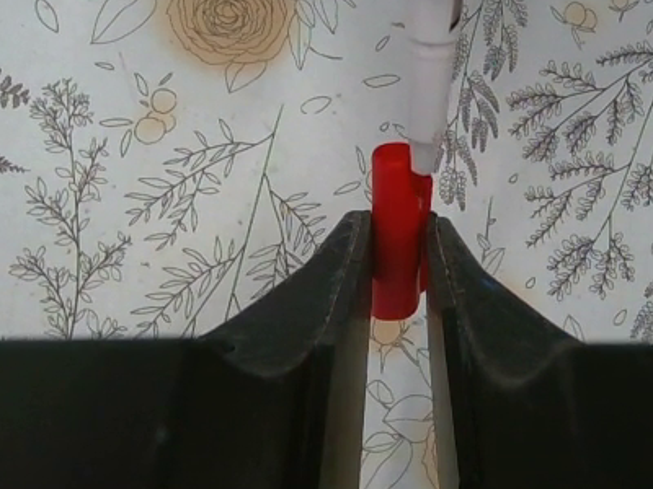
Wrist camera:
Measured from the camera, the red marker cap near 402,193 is 13.4 centimetres away.
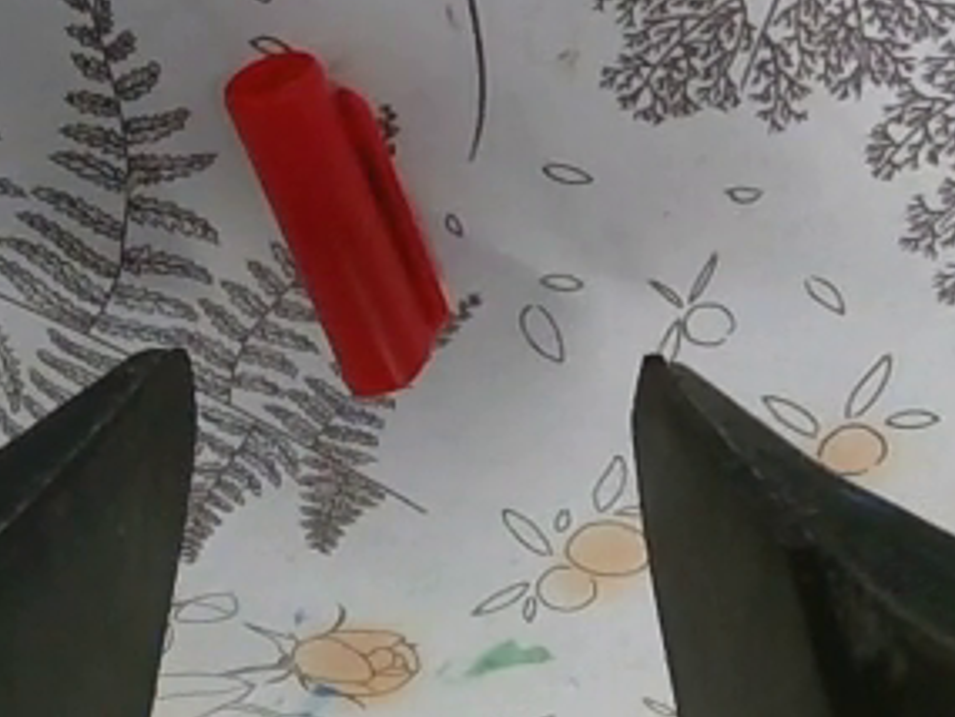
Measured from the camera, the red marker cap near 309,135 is 14.1 centimetres away.
